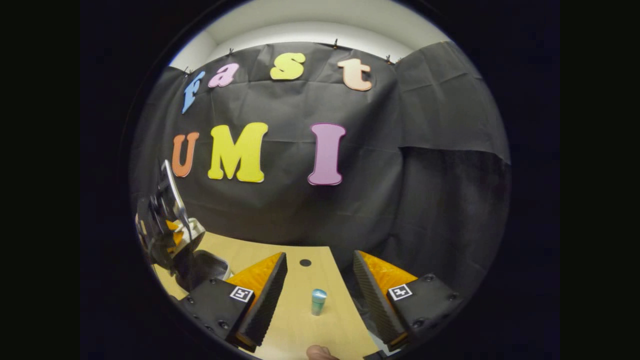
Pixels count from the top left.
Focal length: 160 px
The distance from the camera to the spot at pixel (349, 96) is 28 inches.
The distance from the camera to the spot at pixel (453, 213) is 22 inches.
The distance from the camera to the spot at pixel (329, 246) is 32 inches.
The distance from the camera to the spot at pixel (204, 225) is 28 inches.
